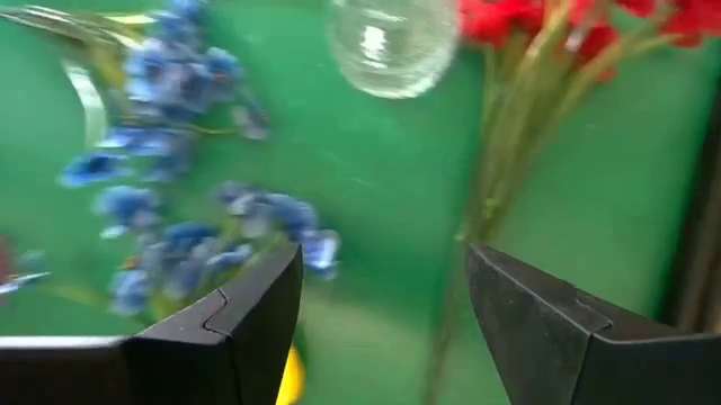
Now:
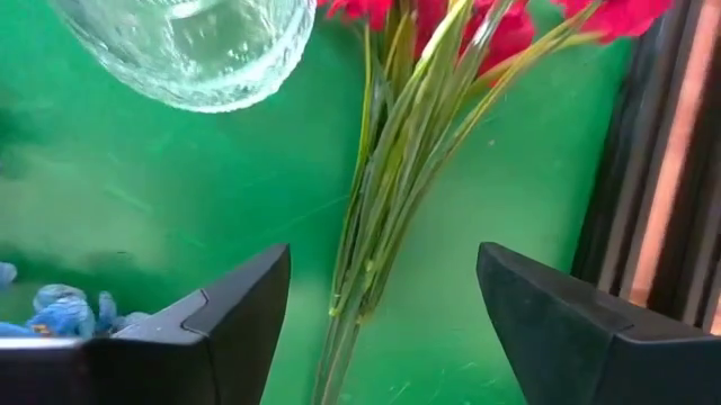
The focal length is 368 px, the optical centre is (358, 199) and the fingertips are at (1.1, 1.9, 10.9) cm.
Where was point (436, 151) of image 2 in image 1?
[541, 125]
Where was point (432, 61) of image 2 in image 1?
[537, 60]
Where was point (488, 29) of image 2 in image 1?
[579, 38]
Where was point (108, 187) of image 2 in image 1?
[318, 151]
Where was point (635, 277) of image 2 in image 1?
out of view
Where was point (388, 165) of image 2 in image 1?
[502, 133]
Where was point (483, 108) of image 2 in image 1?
[579, 91]
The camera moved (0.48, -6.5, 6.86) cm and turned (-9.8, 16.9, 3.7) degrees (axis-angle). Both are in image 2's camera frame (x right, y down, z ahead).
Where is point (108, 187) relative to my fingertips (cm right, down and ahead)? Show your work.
In image 1: (318, 151)
Lens distortion: small
Corrected for the turn = (318, 151) rotated by (9.8, -16.9, -3.7) degrees = (191, 84)
Disparity in y = 84 − 187 = -103 px
Pixels from centre = 84 − 199 = -115 px
Depth = (focal length × move down − pixels from centre × move ahead) / disparity = (368 × (-6.5) − (-115) × 6.86) / (-103) = (-2392 − (-788.9)) / (-103) = -1603.1 / (-103) = 15.6 cm
Right of the camera ≈ -10.8 cm
Down from the camera ≈ -0.5 cm
From the fingertips = (right, down, depth) − fingertips = (-10.8, -0.5, 15.6) − (1.1, 1.9, 10.9) = (-11.9, -2.4, 4.7) cm
Between the fingers? no
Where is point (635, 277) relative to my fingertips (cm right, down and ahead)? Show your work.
In image 1: out of view, so can't triangulate
Estimated depth ≈ 18.7 cm
Right of the camera ≈ 14.4 cm
Down from the camera ≈ 4.0 cm
From the fingertips = (right, down, depth) − fingertips = (14.4, 4.0, 18.7) − (1.1, 1.9, 10.9) = (13.3, 2.1, 7.8) cm
Between the fingers? no
